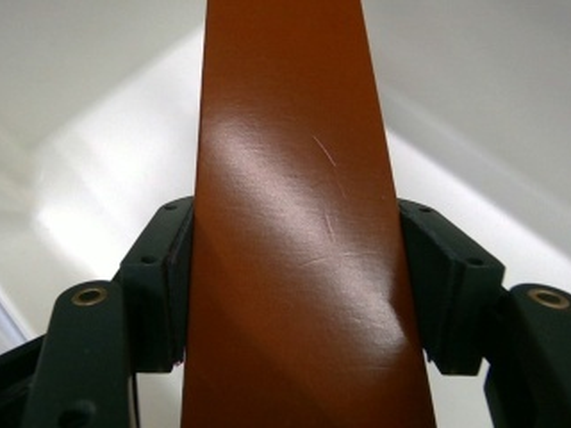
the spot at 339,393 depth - 78 millimeters
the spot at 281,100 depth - 107 millimeters
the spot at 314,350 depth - 81 millimeters
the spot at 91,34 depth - 175 millimeters
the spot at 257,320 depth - 82 millimeters
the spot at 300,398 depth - 77 millimeters
